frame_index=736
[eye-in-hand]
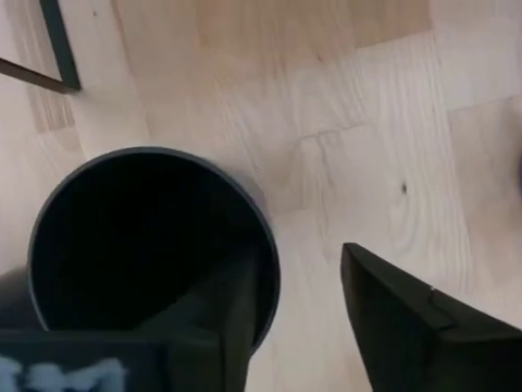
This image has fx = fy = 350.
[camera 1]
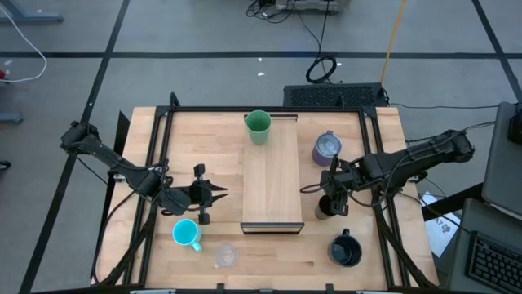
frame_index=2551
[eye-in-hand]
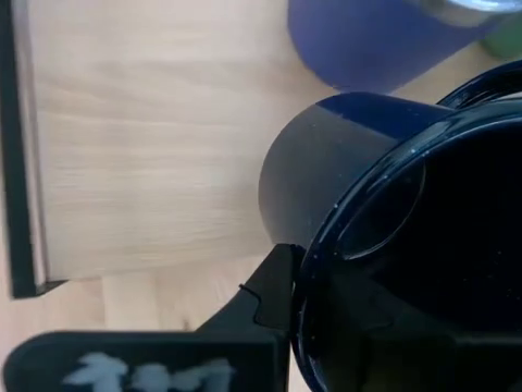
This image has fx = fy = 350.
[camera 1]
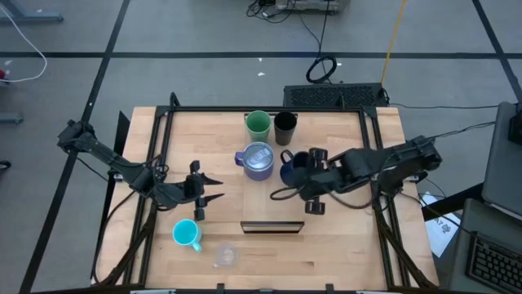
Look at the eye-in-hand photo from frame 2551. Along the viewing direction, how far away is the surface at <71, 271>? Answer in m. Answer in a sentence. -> The camera sees the surface at <71, 271> at a depth of 0.196 m.
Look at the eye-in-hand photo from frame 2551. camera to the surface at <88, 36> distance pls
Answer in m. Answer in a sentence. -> The surface at <88, 36> sits 0.206 m from the camera.
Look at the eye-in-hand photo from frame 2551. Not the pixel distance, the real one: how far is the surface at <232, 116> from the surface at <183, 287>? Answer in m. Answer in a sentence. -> Between the surface at <232, 116> and the surface at <183, 287>, the distance is 0.198 m.
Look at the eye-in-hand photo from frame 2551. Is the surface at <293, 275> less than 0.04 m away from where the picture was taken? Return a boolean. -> false
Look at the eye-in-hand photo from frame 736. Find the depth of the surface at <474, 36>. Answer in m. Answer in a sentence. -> The distance from the camera to the surface at <474, 36> is 0.212 m.
